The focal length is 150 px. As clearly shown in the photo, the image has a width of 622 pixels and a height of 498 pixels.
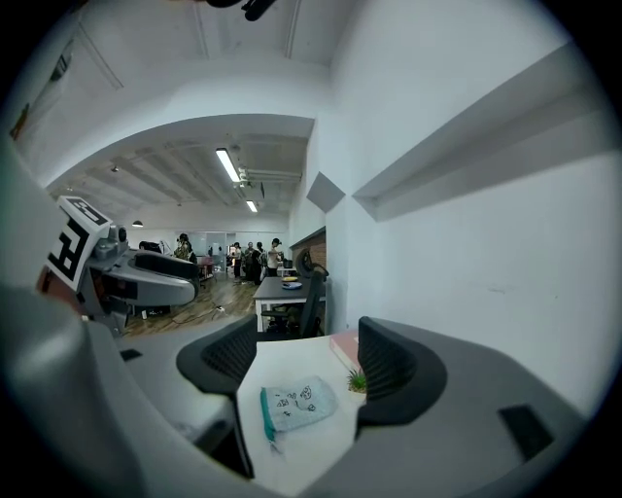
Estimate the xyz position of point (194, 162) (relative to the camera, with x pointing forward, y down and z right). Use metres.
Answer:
(2.747, -2.040, -2.838)

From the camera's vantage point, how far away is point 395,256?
2.199 ft

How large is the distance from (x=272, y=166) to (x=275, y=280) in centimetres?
253.8

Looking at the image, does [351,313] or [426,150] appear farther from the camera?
[351,313]

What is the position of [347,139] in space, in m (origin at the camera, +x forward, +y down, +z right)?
(0.788, -0.670, 0.232)

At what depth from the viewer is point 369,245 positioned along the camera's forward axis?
79.7 cm

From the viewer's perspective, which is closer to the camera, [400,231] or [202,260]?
[400,231]

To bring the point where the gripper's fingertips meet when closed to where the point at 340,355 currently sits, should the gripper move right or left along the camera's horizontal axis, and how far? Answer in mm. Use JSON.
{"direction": "right", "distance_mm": 115}

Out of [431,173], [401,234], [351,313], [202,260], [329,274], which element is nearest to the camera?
[431,173]

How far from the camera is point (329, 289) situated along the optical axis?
1047 millimetres

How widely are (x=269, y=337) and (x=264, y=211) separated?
4338 mm

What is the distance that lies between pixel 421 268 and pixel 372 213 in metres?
0.42

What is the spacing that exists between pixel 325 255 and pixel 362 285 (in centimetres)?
113.1

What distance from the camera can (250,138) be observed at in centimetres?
204.9

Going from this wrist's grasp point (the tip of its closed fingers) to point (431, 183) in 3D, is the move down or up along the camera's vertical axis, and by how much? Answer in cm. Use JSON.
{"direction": "up", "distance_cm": 29.6}

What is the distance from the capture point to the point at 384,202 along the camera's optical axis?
0.74m

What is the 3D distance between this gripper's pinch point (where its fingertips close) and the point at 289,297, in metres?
1.35

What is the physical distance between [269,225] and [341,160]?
170.73 inches

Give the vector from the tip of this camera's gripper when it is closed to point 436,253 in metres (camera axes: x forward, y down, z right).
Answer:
(0.339, -0.026, 0.476)

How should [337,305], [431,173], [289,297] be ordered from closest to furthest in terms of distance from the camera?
1. [431,173]
2. [337,305]
3. [289,297]

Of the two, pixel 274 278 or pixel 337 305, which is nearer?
pixel 337 305

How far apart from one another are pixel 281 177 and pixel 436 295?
3.32 meters

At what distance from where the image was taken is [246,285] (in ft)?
15.60

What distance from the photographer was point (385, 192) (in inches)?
28.42

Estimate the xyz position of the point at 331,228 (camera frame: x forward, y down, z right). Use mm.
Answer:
(1045, -130, 154)

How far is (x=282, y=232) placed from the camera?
4.91 m

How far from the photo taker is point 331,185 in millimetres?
815
